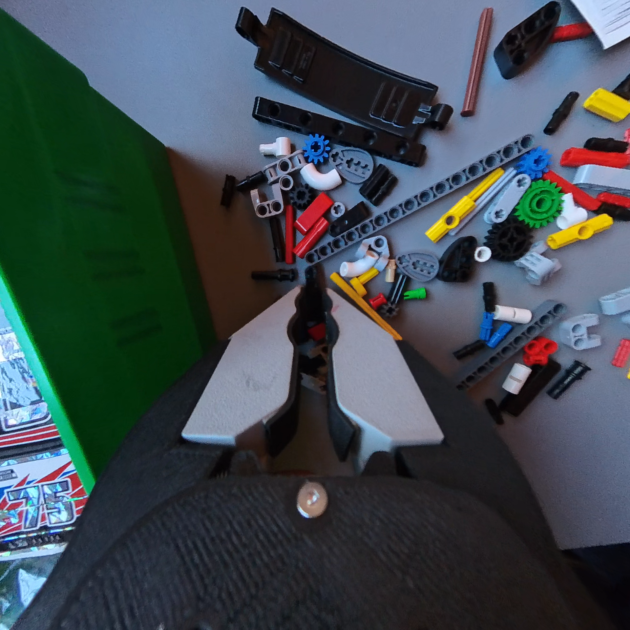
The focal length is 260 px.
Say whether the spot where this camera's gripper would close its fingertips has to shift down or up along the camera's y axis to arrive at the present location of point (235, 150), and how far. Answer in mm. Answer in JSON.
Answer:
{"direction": "up", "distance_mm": 74}

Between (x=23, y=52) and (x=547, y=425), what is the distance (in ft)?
0.898

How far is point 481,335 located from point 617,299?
6.4cm

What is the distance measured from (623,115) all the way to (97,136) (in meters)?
0.216

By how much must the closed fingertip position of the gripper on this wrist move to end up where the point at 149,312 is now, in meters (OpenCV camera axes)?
(-0.066, 0.014, -0.046)

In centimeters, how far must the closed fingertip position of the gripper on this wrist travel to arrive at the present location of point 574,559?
28.1

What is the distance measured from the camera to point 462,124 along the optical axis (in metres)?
0.129

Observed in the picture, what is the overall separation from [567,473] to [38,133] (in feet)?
0.960

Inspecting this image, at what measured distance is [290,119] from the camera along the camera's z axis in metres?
0.129

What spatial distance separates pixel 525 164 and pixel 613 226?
57 mm

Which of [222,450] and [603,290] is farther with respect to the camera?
[603,290]

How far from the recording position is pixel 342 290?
5.96 inches

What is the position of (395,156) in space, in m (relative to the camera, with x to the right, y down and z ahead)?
(0.039, -0.077, 0.128)

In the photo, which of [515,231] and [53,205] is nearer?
[53,205]

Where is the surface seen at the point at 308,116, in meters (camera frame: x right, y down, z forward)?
(-0.003, -0.097, 0.129)

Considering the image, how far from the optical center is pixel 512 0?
116 millimetres

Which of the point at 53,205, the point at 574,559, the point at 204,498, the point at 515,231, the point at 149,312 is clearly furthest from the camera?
the point at 574,559

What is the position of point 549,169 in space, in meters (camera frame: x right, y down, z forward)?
(0.114, -0.070, 0.128)

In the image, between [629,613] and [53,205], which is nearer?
[53,205]

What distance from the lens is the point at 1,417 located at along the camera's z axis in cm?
12.4

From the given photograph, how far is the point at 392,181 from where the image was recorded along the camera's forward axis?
13.4 cm

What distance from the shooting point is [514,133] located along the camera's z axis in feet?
0.419

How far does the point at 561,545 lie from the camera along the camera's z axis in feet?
0.583

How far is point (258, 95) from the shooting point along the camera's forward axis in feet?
0.443

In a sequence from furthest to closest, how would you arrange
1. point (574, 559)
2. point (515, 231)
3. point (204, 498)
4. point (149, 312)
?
point (574, 559)
point (515, 231)
point (149, 312)
point (204, 498)

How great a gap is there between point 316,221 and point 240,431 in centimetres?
11.1

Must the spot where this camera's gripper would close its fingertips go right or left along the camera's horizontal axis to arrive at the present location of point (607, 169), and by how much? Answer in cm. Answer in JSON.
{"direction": "right", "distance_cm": 13.4}
